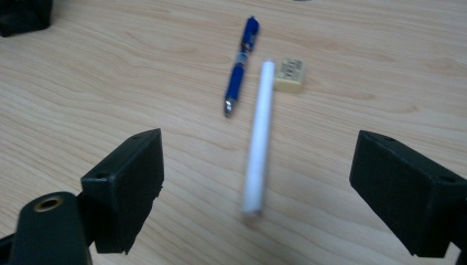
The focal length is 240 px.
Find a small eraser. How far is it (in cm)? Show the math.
Location: (291, 70)
Opposite edges: (276, 73), (303, 76)
Apparent size = sqrt((303 - 276)^2 + (76 - 73)^2) = 27 px
Real size ≈ 2.3 cm
Depth = focal length * real size / apparent size = 240 * 2.3 / 27 = 20.4 cm
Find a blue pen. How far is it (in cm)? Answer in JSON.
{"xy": [251, 27], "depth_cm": 25.7}
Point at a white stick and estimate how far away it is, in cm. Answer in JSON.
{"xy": [257, 167], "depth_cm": 15.7}
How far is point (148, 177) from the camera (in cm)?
8.2
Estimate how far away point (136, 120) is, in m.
0.20
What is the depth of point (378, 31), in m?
0.26
